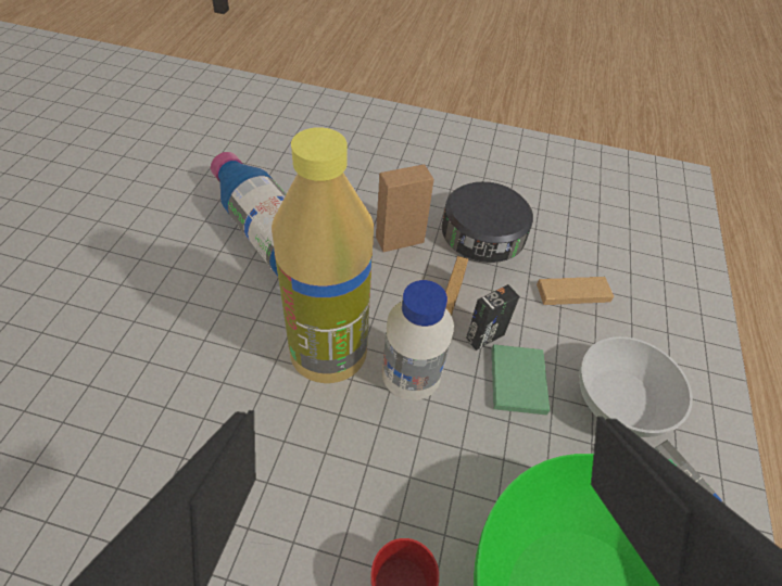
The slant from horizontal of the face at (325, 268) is 89°.
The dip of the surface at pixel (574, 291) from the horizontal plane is 1°.
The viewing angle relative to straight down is 39°.
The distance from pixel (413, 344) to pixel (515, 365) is 11.4 cm.
